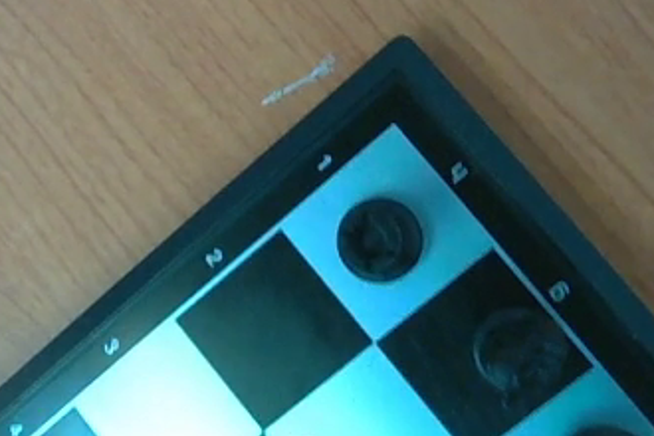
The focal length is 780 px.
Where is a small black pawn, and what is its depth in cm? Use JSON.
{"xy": [381, 234], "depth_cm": 15.7}
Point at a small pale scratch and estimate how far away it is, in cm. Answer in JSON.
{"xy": [324, 66], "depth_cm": 18.0}
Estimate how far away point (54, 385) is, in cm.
17.7
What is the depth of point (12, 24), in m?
0.19
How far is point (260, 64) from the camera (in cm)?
18.3
